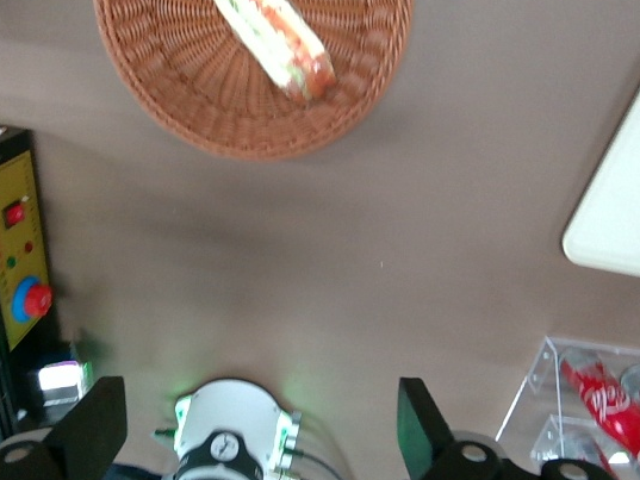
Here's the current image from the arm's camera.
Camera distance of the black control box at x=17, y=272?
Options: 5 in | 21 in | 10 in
21 in
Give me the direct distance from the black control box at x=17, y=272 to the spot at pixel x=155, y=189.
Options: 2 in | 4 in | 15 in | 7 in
7 in
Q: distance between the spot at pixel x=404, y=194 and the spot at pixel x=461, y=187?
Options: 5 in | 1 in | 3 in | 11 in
3 in
